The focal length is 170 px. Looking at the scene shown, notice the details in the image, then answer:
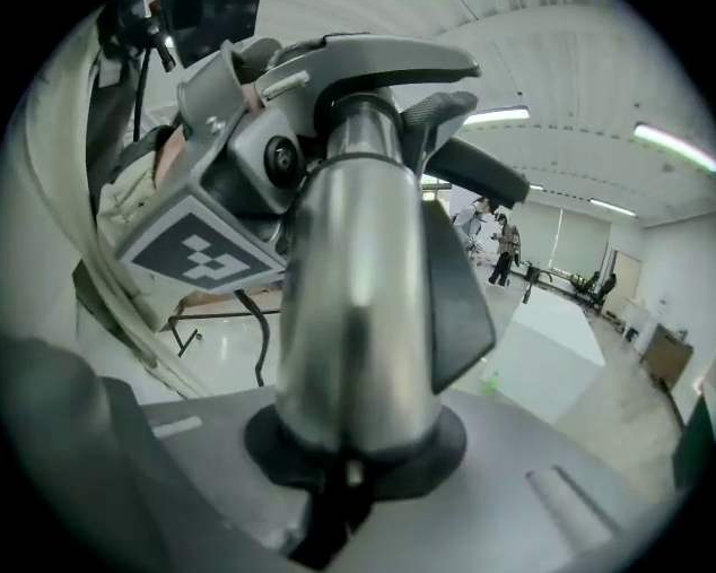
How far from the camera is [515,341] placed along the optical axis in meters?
0.86

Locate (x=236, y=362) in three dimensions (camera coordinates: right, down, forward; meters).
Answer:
(-0.947, 0.588, 1.105)

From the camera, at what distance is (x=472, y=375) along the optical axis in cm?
112.1

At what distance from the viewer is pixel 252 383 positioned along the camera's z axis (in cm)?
96.2

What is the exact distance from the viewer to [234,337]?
4.490 ft

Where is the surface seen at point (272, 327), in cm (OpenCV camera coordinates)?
(-84.8, 40.4, 157.2)

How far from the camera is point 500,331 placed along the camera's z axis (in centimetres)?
169.1

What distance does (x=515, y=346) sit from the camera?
0.86 m

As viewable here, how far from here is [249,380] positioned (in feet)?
3.23

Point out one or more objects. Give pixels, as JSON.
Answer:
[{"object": "wand", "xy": [354, 292]}]

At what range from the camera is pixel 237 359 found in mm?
1129
